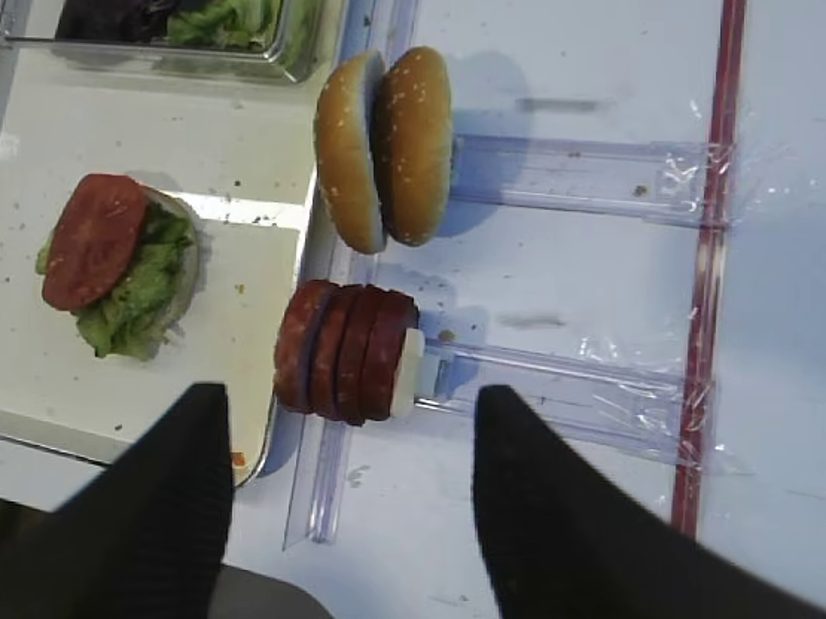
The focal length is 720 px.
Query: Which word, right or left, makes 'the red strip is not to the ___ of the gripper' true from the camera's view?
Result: Left
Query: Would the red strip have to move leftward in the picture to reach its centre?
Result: Yes
